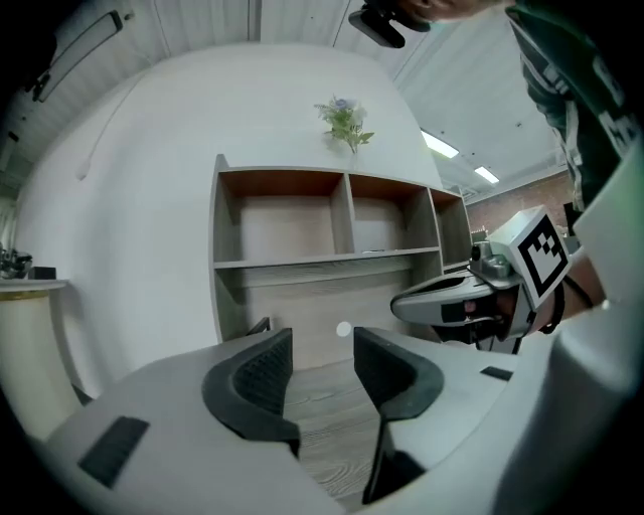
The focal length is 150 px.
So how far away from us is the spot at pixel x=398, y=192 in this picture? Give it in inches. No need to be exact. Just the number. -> 19
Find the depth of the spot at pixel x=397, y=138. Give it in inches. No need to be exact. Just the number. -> 25
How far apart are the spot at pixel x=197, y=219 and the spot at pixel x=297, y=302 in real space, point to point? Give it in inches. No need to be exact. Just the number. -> 16
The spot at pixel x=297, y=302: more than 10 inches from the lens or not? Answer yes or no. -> Yes.
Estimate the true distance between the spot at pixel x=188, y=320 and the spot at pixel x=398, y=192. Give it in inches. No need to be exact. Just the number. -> 32
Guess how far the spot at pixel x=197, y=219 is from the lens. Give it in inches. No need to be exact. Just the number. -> 15
